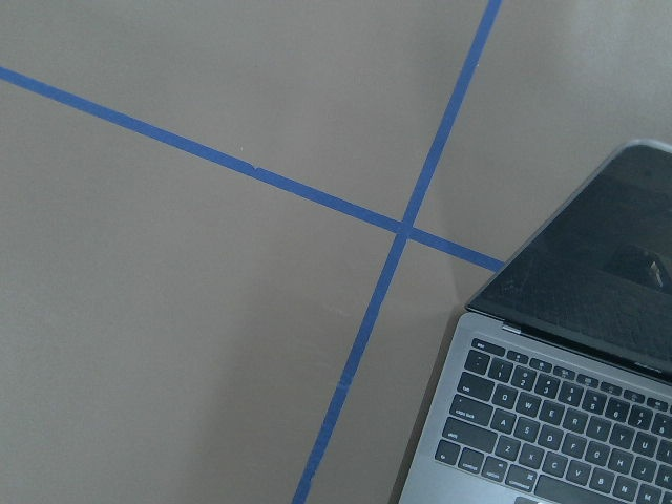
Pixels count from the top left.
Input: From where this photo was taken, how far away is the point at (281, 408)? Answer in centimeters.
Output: 39.7 centimeters
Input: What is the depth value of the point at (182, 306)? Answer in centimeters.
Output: 40.1 centimeters
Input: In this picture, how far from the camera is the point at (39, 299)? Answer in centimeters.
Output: 40.5 centimeters
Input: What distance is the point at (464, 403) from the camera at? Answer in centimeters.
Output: 38.3 centimeters
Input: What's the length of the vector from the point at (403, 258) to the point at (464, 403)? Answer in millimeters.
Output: 124 millimeters
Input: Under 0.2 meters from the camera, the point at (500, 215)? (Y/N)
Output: N
